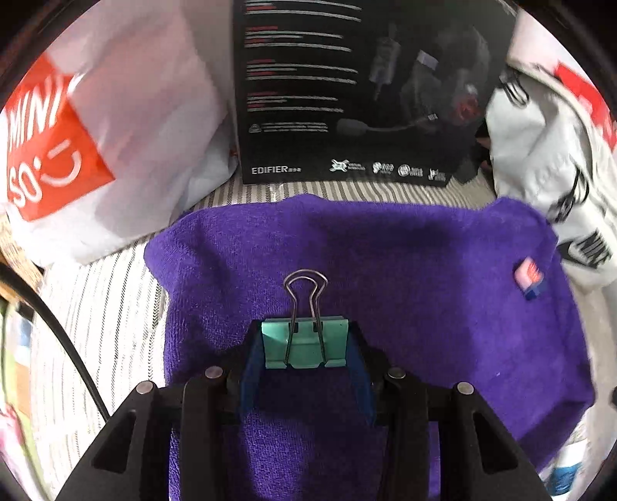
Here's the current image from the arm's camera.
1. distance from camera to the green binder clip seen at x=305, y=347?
around 110 millimeters
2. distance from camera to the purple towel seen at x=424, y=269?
around 151 millimeters
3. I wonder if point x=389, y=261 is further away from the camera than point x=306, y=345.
yes
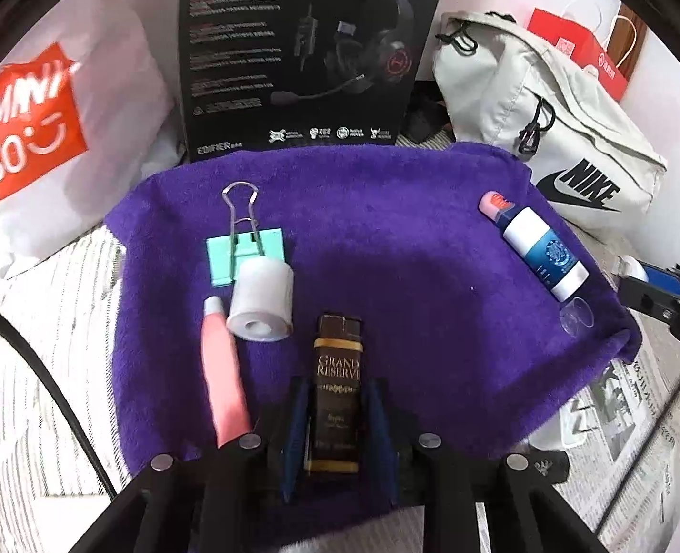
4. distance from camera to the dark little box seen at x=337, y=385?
around 120 millimeters
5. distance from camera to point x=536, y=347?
around 160 millimeters
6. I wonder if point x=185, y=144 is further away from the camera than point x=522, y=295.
yes
